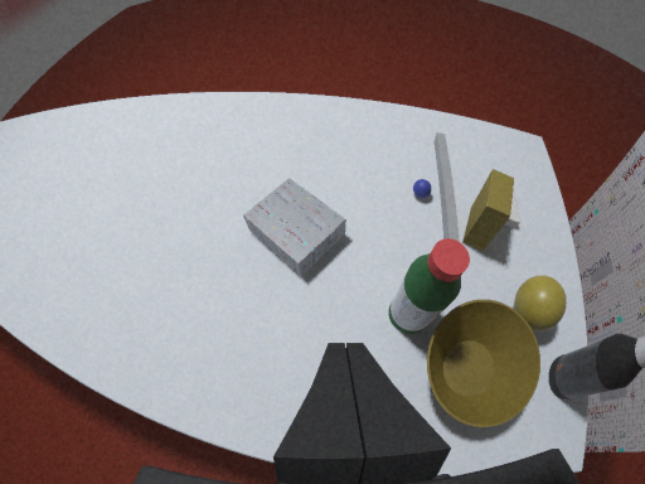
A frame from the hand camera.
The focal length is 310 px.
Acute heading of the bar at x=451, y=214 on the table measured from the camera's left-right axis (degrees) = 82 degrees
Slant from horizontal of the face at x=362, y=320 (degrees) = 0 degrees
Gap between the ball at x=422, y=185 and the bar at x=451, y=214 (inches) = 0.7 inches
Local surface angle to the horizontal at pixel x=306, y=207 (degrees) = 0 degrees
